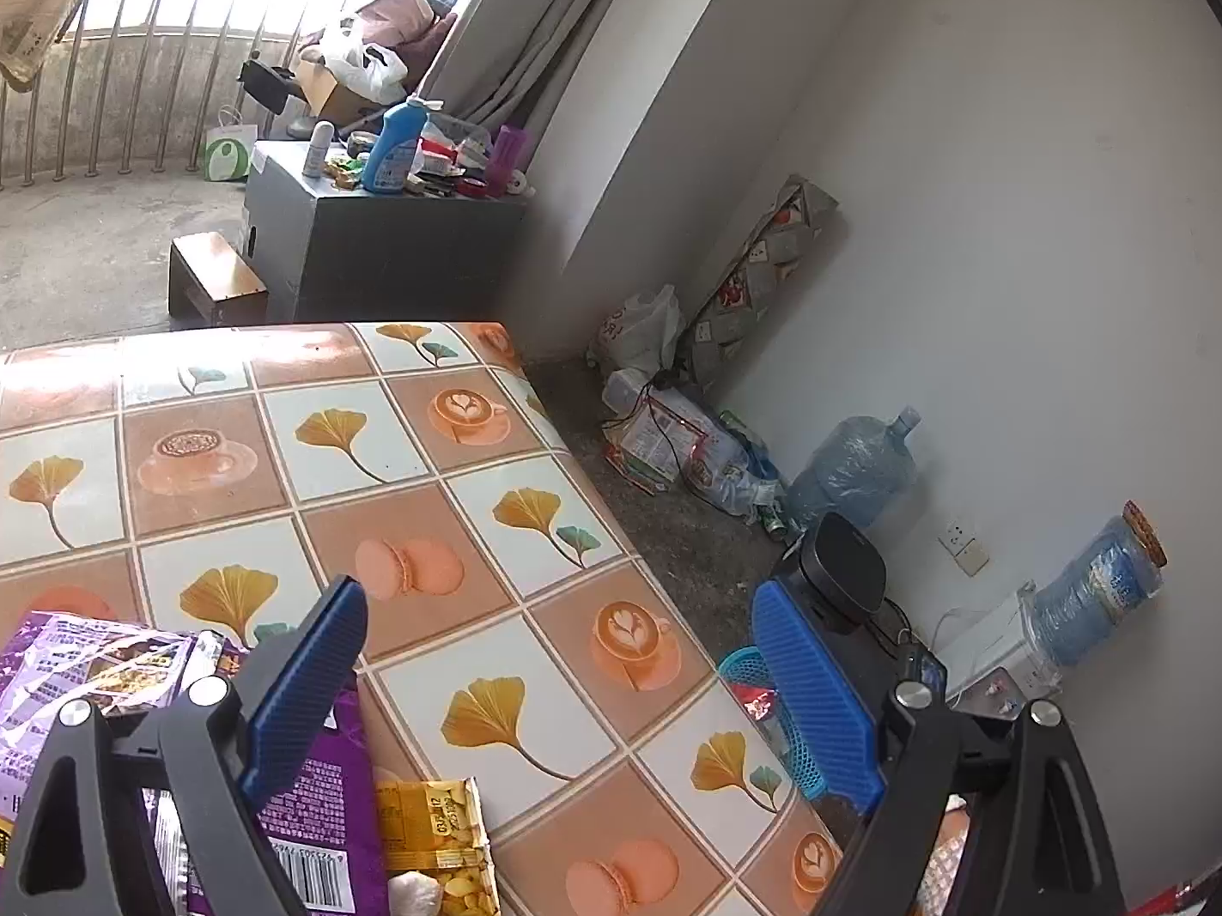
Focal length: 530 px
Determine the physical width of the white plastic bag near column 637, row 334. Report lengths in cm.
26.4
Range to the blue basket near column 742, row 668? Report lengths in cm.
69.2
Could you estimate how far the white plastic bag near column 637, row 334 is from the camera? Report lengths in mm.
1402
